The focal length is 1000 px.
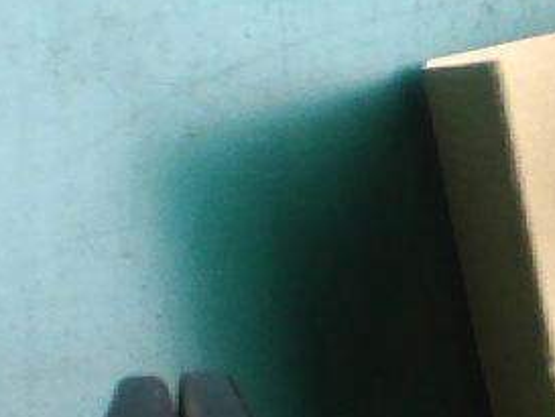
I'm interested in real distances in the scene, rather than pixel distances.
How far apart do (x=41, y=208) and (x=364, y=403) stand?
0.374 feet

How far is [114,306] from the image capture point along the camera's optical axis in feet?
0.87

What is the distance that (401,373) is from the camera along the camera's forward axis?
0.31 m

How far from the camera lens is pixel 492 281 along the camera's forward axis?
1.028 feet

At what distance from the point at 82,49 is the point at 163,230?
0.05m

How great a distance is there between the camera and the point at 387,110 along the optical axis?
1.026 feet

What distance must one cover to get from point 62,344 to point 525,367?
13.7 centimetres

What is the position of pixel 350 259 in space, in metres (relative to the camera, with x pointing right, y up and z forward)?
(0.021, -0.015, 0.303)

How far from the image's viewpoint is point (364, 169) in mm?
307

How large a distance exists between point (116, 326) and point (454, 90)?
126 millimetres

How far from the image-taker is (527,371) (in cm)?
30.6

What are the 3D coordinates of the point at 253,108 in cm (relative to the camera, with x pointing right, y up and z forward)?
(-0.7, 2.9, 28.9)

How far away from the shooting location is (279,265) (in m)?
0.29

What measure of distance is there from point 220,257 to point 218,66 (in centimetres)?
5.4

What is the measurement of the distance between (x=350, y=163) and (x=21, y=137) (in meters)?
0.10

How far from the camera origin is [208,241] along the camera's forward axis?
27.9cm

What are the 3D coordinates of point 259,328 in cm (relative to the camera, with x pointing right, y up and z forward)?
(-0.5, -3.4, 28.6)

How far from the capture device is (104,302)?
0.26m
